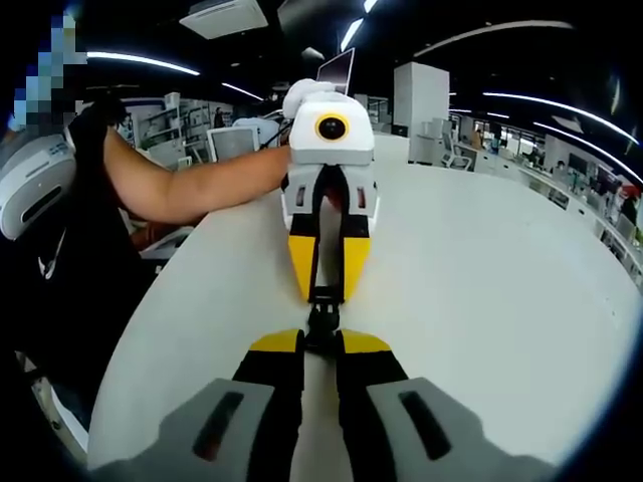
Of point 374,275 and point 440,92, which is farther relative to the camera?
point 440,92

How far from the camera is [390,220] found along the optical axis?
265mm

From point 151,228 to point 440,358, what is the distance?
2.568 feet

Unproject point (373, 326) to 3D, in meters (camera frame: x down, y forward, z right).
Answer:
(0.059, 0.130, 0.036)

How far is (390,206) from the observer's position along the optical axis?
0.999ft

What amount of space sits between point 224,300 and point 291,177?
4.65 inches

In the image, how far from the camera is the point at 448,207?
30.7 cm

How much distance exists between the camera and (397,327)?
128 mm

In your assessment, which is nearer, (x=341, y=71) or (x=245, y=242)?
(x=245, y=242)

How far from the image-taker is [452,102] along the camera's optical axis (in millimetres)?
3918

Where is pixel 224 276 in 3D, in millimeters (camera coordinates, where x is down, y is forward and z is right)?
(34, 176, -87)

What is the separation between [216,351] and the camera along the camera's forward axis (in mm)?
111

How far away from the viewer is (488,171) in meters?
2.010

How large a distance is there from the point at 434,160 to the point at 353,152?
3962 millimetres

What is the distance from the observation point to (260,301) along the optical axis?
152mm

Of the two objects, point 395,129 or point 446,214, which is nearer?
point 446,214

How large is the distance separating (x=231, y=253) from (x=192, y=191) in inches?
5.90

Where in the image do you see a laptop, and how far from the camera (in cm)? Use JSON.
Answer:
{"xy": [335, 70], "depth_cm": 64.8}
